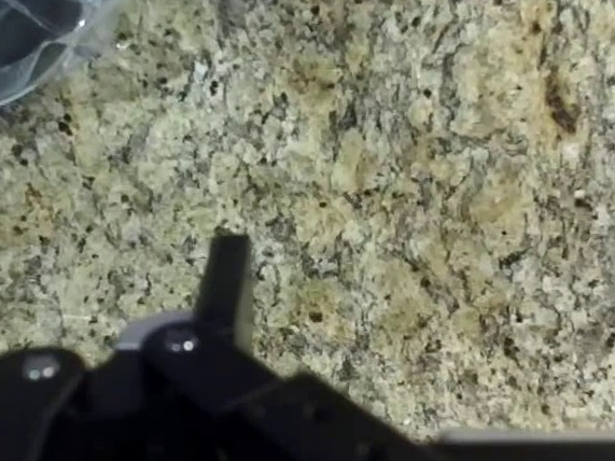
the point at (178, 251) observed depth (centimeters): 40.1
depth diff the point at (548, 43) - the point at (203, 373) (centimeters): 26.0
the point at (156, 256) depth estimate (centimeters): 40.2
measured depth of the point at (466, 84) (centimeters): 37.6
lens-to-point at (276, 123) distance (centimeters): 38.4
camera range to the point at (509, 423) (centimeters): 41.3
